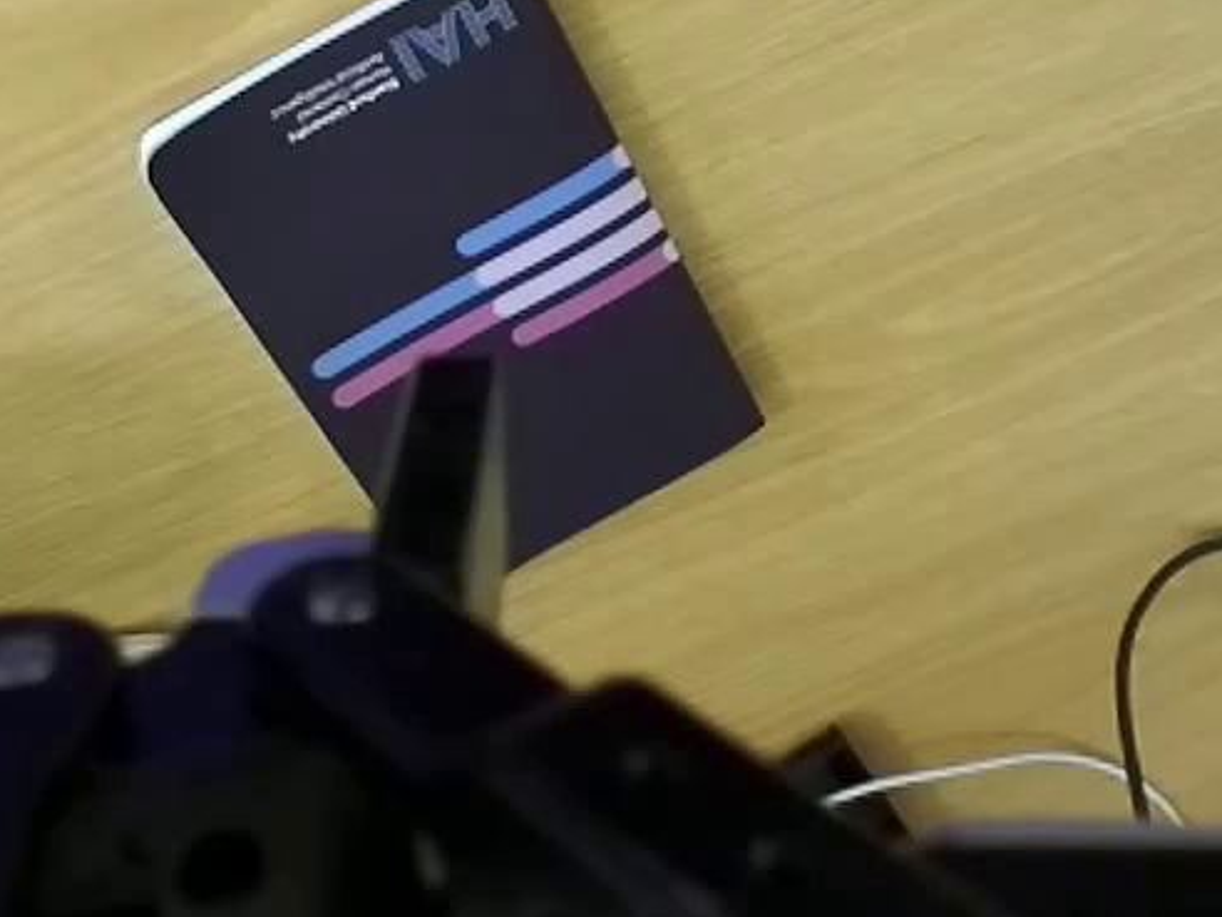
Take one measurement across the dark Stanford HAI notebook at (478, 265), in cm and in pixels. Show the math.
Actual span ≈ 13.3 cm
Endpoints: (283, 374), (640, 177)
Apparent span = √((640 − 283)² + (374 − 177)²) = 408 px
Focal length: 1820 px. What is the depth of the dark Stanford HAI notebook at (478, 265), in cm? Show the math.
Depth = focal length × actual span ÷ apparent span = 1820 × 13.3 ÷ 408 = 59.3 cm
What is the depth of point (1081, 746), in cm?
79.4
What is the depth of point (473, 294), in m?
0.60
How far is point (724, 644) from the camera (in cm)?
71.0
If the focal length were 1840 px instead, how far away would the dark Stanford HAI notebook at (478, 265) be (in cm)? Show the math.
Depth = focal length × actual span ÷ apparent span = 1840 × 13.3 ÷ 408 = 60.0 cm
